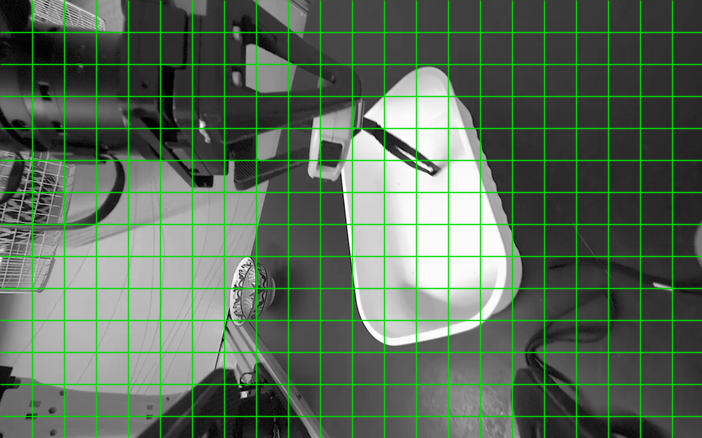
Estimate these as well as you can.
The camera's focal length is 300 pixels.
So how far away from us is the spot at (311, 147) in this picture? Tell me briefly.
Looks like 7.0 inches.
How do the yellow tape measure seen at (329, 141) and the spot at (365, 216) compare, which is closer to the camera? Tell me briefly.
The nearer one is the yellow tape measure seen at (329, 141).
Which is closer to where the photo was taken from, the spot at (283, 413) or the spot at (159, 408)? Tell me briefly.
Should be the spot at (159, 408).
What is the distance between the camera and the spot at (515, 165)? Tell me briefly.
Somewhere near 10.9 inches.
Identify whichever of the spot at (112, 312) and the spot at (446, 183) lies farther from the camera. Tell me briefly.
The farther one is the spot at (112, 312).
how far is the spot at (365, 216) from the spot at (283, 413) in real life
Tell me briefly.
I get 13.0 inches.
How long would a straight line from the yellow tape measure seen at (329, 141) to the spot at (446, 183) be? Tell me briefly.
Roughly 7.8 inches.
